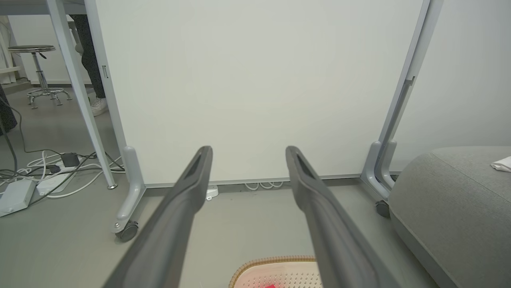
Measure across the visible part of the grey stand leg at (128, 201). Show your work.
Real size ≈ 27.3 cm
Edges: (123, 240), (136, 156)
Size in pixels = sqrt((136 - 123)^2 + (240 - 156)^2) = 85 px
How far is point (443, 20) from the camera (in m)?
0.618
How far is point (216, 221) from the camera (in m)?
0.706
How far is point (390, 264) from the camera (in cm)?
57.7
